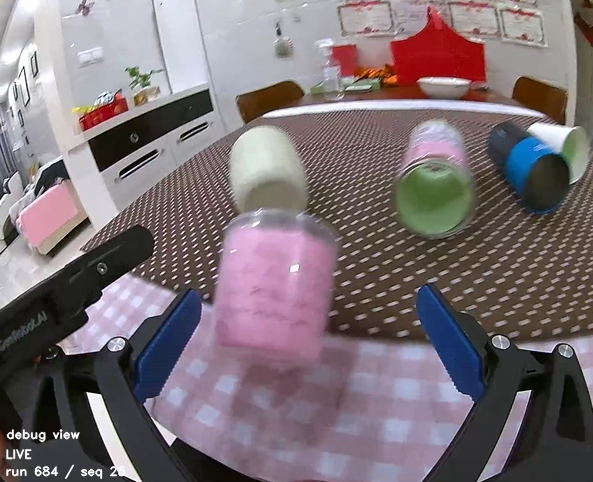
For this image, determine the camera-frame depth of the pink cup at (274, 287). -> ~0.118 meters
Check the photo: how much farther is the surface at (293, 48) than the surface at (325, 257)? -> ~0.994 meters
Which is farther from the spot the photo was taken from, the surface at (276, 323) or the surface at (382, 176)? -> The surface at (382, 176)
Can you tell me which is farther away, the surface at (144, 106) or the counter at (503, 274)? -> The surface at (144, 106)
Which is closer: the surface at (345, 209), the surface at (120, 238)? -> The surface at (120, 238)
